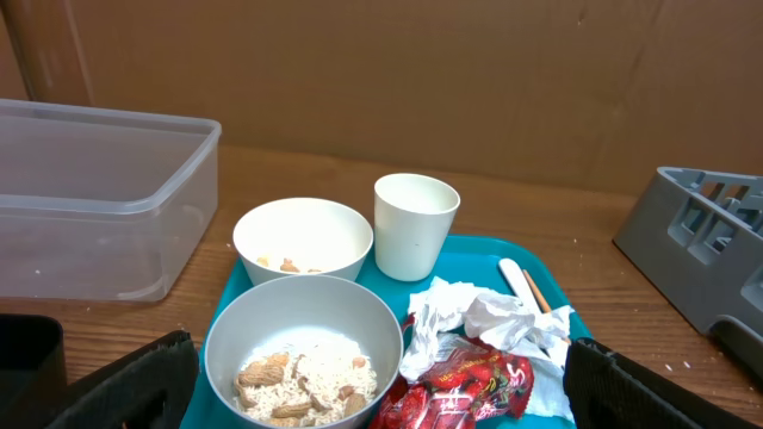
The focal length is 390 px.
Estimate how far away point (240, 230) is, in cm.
33.5
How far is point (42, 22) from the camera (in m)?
0.52
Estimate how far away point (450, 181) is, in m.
0.59
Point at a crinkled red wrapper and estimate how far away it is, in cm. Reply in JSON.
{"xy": [475, 386], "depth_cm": 21.2}
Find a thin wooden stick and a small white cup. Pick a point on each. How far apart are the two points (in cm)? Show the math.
Thin wooden stick: at (533, 286), depth: about 38.1 cm
Small white cup: at (417, 200), depth: about 38.1 cm
Offset across the image: about 14.2 cm
Depth offset = 38.1 - 38.1 = 0.0 cm
Distance = sqrt(offset across the image^2 + depth offset^2) = sqrt(14.2^2 + 0.0^2) = 14.2 cm
